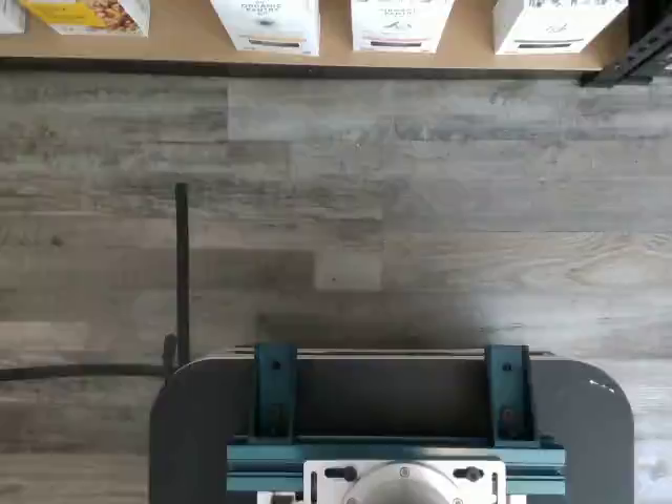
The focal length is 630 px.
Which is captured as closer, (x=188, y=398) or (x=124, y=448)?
(x=188, y=398)

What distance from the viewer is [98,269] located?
1000mm

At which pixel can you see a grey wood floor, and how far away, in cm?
(420, 210), 98.6 cm

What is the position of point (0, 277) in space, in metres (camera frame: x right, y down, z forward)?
(-0.542, 0.022, 1.003)

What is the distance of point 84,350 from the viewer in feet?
3.276

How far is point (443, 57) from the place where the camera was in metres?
0.919

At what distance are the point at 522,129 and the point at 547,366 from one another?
457 millimetres

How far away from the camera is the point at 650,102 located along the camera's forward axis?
98.3cm

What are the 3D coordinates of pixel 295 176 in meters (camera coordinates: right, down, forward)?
(-0.078, -0.136, 0.993)

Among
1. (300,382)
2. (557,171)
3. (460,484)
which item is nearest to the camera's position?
(460,484)

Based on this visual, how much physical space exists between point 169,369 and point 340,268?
311mm

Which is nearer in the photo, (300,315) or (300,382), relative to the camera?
(300,382)

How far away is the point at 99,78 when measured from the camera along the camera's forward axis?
1.003 metres

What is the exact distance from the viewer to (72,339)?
99.9 cm

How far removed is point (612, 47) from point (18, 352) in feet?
3.287

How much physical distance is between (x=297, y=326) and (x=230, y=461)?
402 mm

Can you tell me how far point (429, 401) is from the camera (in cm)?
66.3

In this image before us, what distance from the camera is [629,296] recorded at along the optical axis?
97.9cm
